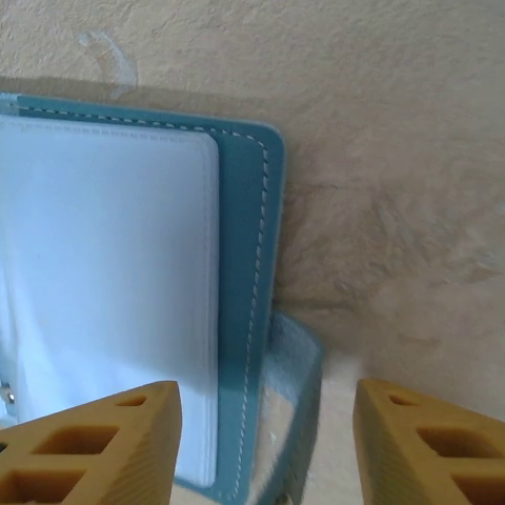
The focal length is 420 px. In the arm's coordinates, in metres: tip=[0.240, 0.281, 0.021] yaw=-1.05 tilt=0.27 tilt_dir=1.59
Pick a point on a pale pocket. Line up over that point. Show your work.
Pale pocket: at (89, 263)
Spot straight below the gripper: (274, 385)
Gap right in the image ≈ -0.044 m
Gap up in the image ≈ 0.028 m
Image right, in the arm's axes = (cos(yaw), sin(yaw)) = (cos(-1.05), sin(-1.05)) = (0.498, -0.867)
Image up, in the arm's axes = (-sin(yaw), cos(yaw)) = (0.867, 0.498)
Move = gap right × image right + gap up × image up = -0.044 × (0.498, -0.867) + 0.028 × (0.867, 0.498) = (0.002, 0.052) m
Goal = tip + move = (0.240, 0.281) + (0.002, 0.052) = (0.242, 0.333) m
Length of the move = √(0.002² + 0.052²) = 0.052 m
Lined up before the move (within 0.02 m)? 0.052 ≥ 0.02, so no
